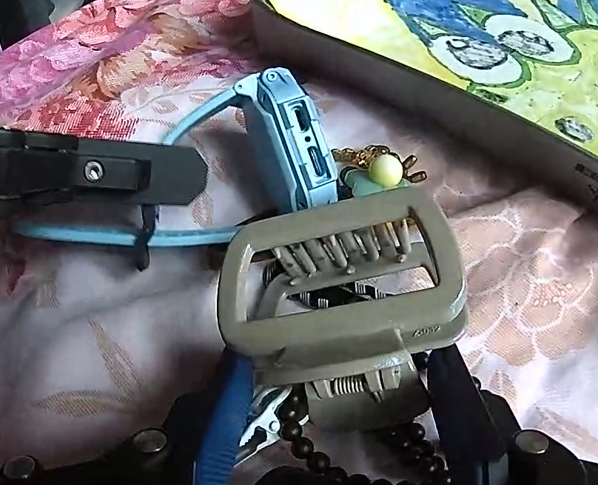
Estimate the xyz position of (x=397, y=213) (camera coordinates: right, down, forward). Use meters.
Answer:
(0.024, -0.007, 0.109)

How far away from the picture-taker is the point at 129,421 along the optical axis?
0.386ft

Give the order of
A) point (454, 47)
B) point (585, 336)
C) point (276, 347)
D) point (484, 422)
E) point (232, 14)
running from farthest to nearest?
1. point (232, 14)
2. point (454, 47)
3. point (585, 336)
4. point (276, 347)
5. point (484, 422)

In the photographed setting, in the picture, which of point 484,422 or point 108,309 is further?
point 108,309

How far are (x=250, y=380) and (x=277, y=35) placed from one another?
0.17 metres

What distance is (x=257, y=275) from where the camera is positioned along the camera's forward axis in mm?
123

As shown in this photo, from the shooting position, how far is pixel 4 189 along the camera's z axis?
0.08 metres

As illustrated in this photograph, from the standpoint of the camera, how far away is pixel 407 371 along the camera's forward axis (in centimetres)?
10.6

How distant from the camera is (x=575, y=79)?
0.637ft

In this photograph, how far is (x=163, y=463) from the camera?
72 mm

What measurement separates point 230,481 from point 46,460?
0.05m

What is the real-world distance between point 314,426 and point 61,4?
1.31 meters

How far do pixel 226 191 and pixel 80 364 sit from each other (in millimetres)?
84

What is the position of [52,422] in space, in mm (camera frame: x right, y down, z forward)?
(-74, 53, 114)

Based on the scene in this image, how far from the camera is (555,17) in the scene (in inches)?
8.91

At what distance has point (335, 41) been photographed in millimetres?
179

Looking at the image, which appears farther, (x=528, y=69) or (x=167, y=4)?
(x=167, y=4)

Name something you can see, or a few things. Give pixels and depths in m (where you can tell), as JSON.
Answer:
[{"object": "bead string", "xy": [397, 444]}, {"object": "shallow grey tray", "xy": [530, 150], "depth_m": 0.148}]
